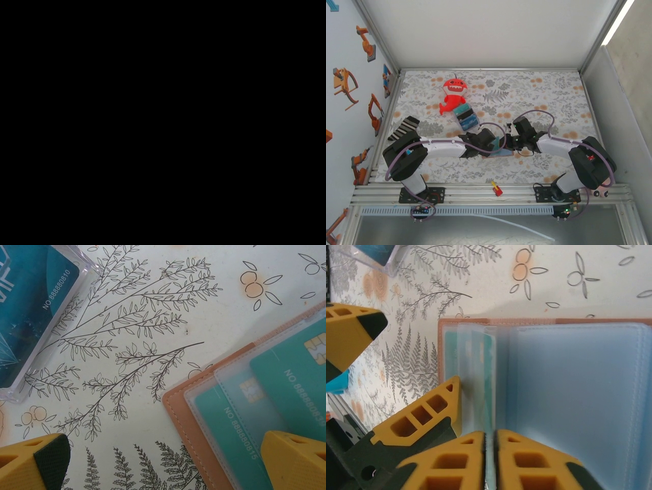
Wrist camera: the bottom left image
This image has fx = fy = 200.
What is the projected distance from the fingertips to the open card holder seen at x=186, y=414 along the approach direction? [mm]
19 millimetres
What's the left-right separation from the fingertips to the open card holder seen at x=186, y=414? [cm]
right: 1.2 centimetres
